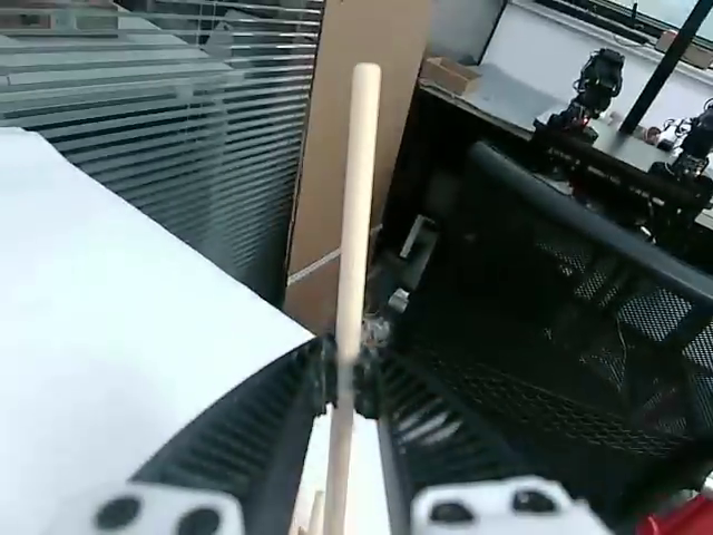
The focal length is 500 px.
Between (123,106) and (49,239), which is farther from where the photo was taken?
(123,106)

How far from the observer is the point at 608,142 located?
3.848ft

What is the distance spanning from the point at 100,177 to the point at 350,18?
56.0cm

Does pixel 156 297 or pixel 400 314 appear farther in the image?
pixel 400 314

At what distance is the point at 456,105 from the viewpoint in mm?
1518

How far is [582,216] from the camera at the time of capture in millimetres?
453

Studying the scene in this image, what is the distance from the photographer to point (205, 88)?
0.890 meters

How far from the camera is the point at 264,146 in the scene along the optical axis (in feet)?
3.559

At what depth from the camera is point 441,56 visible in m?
1.671

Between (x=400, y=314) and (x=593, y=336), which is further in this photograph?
(x=400, y=314)

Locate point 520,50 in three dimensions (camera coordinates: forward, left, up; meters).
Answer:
(1.962, -0.597, 0.845)

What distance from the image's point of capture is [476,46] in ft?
6.183

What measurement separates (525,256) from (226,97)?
0.675m

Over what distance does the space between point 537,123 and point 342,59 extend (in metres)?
0.453

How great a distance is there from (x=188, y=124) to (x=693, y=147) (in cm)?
96.5

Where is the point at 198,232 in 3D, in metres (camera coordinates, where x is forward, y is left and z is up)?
(1.035, 0.347, 0.073)

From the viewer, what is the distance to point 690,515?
102.7 centimetres
